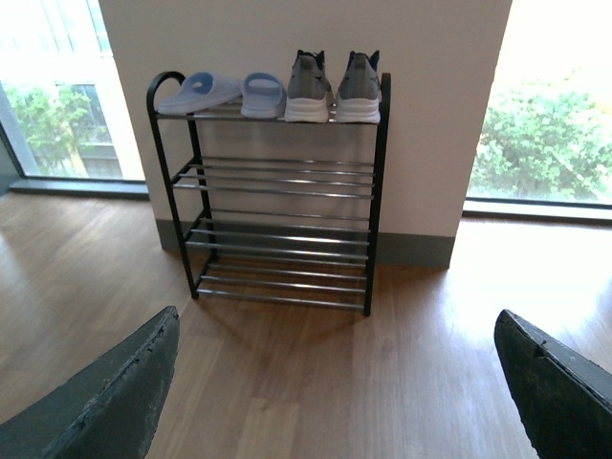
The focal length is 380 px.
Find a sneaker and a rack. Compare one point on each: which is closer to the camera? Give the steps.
Sneaker: pixel (358, 99), depth: about 71.4 cm
Rack: pixel (298, 255), depth: about 118.5 cm
Depths: 71.4 < 118.5
Answer: sneaker
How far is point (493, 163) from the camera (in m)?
1.357
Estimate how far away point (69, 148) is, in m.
1.619
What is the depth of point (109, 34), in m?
0.933
